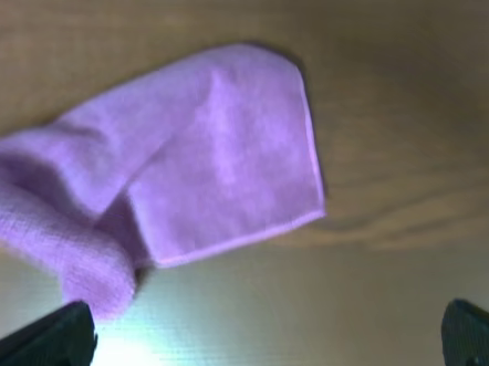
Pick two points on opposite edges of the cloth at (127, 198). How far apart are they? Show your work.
Physical size ≈ 13.5 cm
Opposite edges: (86, 103), (157, 267)
Size in the image = √((157 - 86)² + (267 - 103)²) = 179 px
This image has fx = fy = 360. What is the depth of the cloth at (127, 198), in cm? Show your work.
Distance from the camera = focal length · physical size / size in the image = 360 · 13.5 / 179 = 27.2 cm
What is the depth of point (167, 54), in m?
0.284
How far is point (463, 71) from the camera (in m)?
0.297
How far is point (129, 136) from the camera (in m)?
0.263
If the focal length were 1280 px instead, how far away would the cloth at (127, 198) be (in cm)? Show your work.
Distance from the camera = focal length · physical size / size in the image = 1280 · 13.5 / 179 = 96.5 cm
